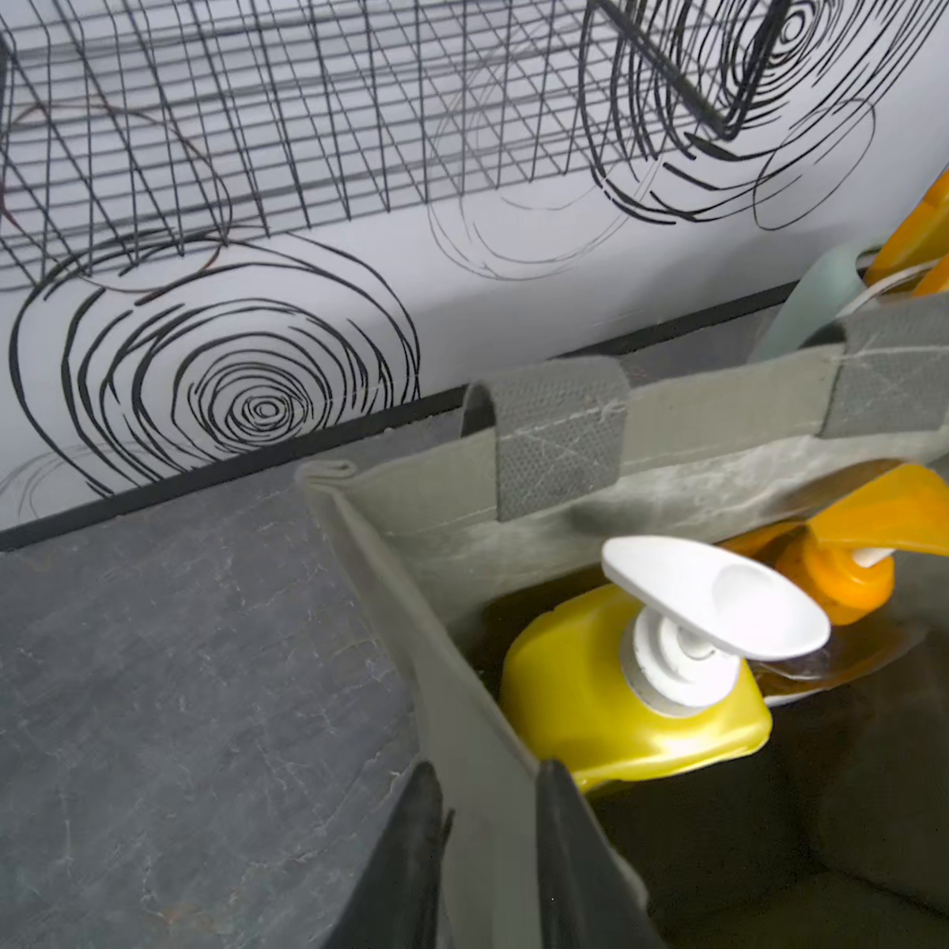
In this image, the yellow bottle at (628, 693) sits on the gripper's right.
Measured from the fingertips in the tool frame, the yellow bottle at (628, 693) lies 4.8 cm right, 5.7 cm down and 7.0 cm forward.
